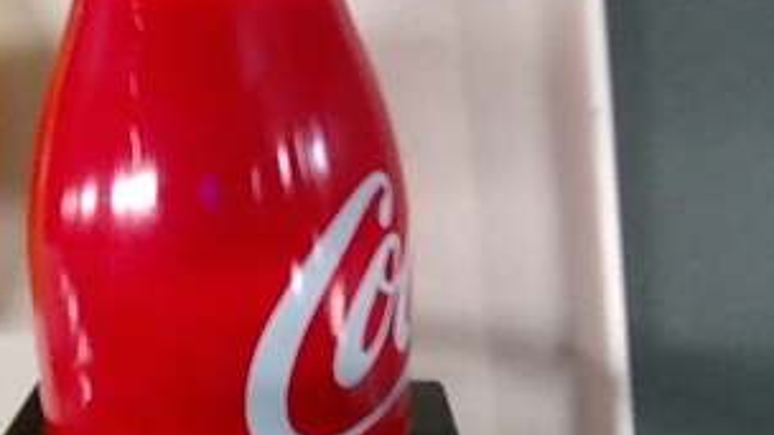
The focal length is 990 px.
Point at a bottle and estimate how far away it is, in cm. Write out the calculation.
Pixel: (217, 204)
Endpoints: (39, 138), (390, 138)
Size in the image = 390 − 39 = 351 px
Real size ≈ 4.2 cm
Distance = focal length × real size / size in the image = 990 × 4.2 / 351 = 11.8 cm
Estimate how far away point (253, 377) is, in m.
0.11
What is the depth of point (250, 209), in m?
0.11
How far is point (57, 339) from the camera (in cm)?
11.8
